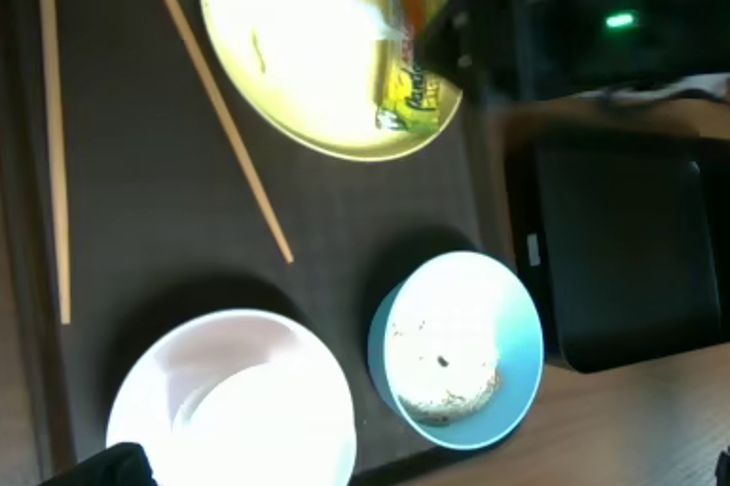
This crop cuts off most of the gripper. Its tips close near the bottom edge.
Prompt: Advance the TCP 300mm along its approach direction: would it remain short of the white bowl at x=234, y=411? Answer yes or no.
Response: No.

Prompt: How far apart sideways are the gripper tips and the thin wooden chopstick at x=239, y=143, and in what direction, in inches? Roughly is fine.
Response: left: 4

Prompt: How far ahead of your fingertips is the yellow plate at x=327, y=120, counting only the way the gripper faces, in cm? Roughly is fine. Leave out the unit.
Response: 32

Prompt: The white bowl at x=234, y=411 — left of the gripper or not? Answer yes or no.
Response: Yes.

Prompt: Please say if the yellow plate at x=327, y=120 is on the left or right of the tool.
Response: left

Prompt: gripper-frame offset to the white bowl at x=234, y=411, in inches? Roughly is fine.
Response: left: 4, then down: 6, then forward: 8

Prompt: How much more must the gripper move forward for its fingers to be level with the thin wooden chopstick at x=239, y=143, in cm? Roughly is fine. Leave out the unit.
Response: 29

